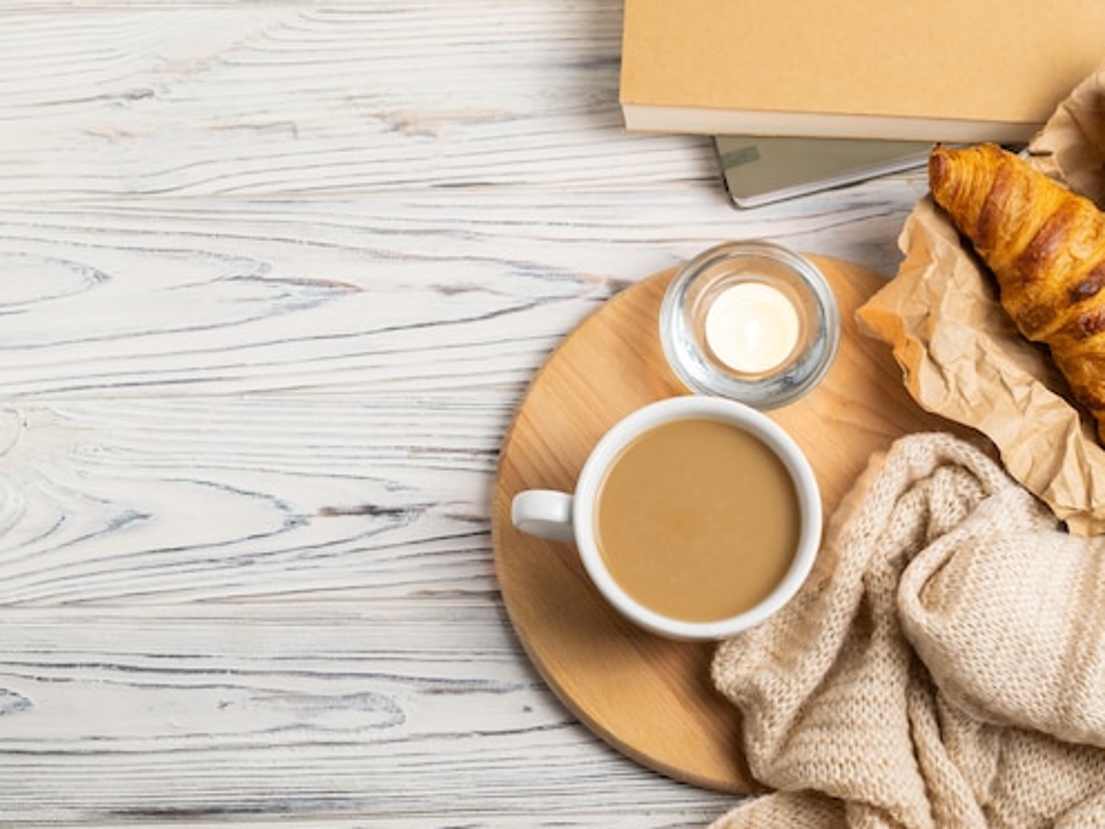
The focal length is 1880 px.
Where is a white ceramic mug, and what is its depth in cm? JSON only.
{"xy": [589, 486], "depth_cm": 68.4}
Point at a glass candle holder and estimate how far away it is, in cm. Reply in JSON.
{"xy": [749, 324], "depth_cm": 74.9}
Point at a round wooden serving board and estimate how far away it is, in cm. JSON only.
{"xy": [555, 578], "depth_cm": 73.7}
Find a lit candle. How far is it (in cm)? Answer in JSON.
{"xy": [751, 326], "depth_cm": 74.9}
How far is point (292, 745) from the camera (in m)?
0.768
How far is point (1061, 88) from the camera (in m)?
0.766
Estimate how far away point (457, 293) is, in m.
0.791
